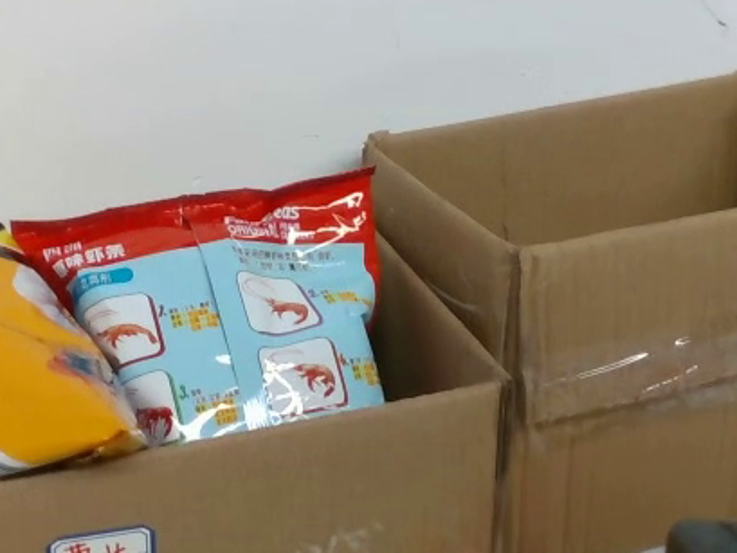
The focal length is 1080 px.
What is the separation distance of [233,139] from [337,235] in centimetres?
12.5

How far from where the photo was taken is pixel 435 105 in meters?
0.632

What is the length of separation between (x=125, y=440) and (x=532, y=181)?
0.356m

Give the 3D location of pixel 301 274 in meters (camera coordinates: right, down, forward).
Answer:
(-0.030, -0.001, 0.485)

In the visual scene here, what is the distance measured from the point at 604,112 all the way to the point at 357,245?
21.9 cm

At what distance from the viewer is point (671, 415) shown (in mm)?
522

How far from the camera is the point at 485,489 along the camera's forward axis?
438mm

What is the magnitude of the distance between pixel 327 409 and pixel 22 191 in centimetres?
22.5

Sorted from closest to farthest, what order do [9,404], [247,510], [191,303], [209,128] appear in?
1. [9,404]
2. [247,510]
3. [191,303]
4. [209,128]

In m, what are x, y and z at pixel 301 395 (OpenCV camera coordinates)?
(-0.027, 0.049, 0.444)

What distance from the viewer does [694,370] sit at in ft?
1.665

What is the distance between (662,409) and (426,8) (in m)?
0.252

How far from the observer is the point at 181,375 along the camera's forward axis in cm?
43.6

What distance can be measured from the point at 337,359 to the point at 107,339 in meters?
0.096

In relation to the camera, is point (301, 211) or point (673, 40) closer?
point (301, 211)

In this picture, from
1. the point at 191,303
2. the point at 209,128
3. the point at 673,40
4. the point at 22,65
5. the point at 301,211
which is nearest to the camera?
the point at 191,303

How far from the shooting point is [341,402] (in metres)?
0.451

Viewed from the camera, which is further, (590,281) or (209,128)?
(209,128)

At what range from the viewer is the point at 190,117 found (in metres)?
0.582

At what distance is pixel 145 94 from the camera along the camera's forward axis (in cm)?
56.9

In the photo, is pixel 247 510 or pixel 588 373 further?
pixel 588 373

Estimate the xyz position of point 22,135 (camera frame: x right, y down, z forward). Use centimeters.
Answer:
(-17.7, -7.2, 55.3)

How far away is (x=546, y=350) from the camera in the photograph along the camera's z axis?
47.1 centimetres
